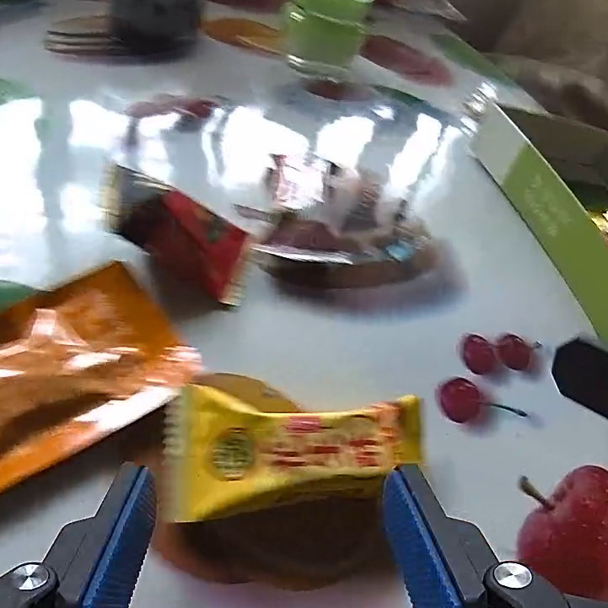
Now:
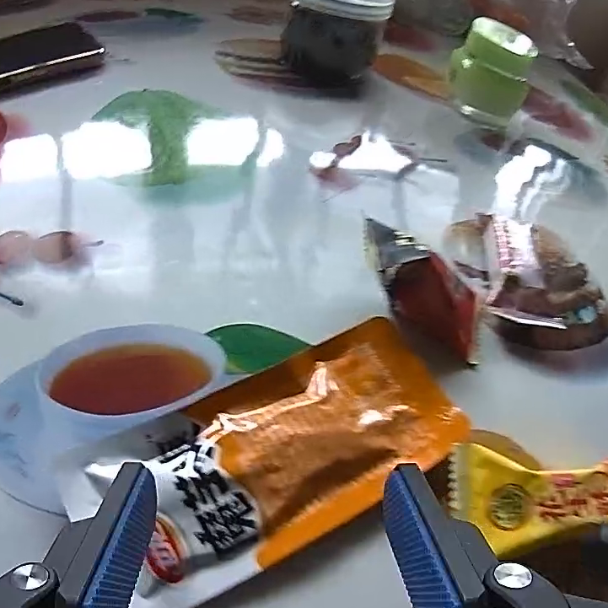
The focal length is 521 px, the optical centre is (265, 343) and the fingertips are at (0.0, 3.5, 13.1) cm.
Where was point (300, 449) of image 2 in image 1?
[8, 393]
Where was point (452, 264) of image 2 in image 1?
[225, 206]
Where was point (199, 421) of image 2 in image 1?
out of view
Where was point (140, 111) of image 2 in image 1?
out of view
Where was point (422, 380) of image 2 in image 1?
[155, 322]
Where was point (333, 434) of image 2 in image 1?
[41, 378]
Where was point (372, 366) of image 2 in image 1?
[100, 310]
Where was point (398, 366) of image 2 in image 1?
[129, 309]
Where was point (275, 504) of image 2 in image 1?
out of view
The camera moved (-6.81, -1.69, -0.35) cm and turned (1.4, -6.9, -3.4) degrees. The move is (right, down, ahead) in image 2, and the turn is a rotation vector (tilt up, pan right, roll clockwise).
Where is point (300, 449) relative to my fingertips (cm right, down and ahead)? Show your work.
Same point in image 1: (8, 393)
Lens distortion: too large to triangulate
Estimated depth ≈ 14.7 cm
Right of the camera = (x - centre x) · depth / focal length = (300 - 265) · 14.7 / 521 = 1.0 cm
Down from the camera = (y - centre y) · depth / focal length = (449 - 343) · 14.7 / 521 = 3.0 cm
From the fingertips = (right, down, depth) - fingertips = (1.0, 3.0, 14.7) - (0.0, 3.5, 13.1) = (1.0, -0.5, 1.6) cm
Between the fingers? no
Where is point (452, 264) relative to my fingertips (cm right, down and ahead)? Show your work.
Same point in image 1: (225, 206)
Lens distortion: small
Without the rotation = (225, 206) rotated by (-1.4, 6.9, 3.4) degrees = (296, 219)
Disparity in x = 296 - 452 = -156 px
Pixels from centre = 296 - 265 = 31 px
Depth = (focal length · move right - pixels from centre · move ahead) / disparity = (521 · (-6.81) - 31 · (-0.35)) / (-156) = (-3548.01 - (-10.85)) / (-156) = -3537.16 / (-156) = 22.7 cm
Right of the camera ≈ 8.6 cm
Down from the camera ≈ -3.7 cm
From the fingertips = (right, down, depth) - fingertips = (8.6, -3.7, 22.7) - (0.0, 3.5, 13.1) = (8.6, -7.2, 9.6) cm
Between the fingers? no
